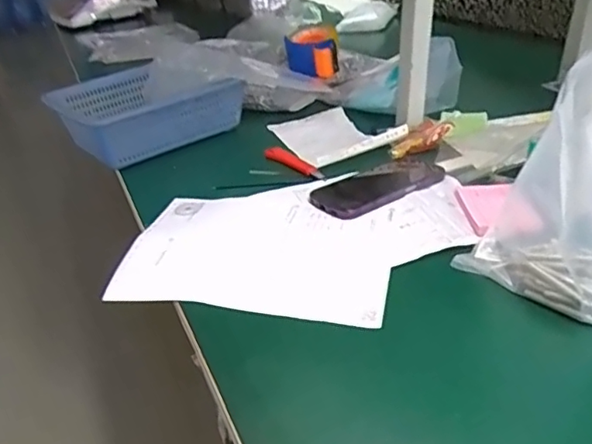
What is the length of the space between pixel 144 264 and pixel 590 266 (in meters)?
0.453

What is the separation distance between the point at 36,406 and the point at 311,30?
1.682 m

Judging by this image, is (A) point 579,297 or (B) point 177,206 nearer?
(A) point 579,297

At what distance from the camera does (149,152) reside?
2.906 feet

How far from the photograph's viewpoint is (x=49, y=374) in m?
2.090

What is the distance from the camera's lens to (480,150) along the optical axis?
828 millimetres

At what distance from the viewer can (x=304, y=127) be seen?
992 mm

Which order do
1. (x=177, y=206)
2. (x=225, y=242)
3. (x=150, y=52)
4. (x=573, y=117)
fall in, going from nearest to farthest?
1. (x=573, y=117)
2. (x=225, y=242)
3. (x=177, y=206)
4. (x=150, y=52)

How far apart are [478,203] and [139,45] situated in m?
1.327

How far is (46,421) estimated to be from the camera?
2.000 metres

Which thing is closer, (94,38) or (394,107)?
(394,107)

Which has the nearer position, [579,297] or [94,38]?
[579,297]

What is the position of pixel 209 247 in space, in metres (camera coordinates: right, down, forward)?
(-0.103, 0.030, 0.655)

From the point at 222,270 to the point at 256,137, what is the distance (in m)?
0.426

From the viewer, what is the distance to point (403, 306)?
54.0 centimetres

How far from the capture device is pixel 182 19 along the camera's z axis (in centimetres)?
203.4

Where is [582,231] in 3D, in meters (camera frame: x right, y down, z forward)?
(0.243, 0.009, 0.508)

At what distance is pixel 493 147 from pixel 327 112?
0.300 m

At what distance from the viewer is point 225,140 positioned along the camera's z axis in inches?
38.38

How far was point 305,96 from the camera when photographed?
42.68 inches

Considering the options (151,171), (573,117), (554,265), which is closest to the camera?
(573,117)

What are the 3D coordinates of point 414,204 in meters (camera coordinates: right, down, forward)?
(0.141, -0.021, 0.699)

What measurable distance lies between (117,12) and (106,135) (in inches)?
58.79
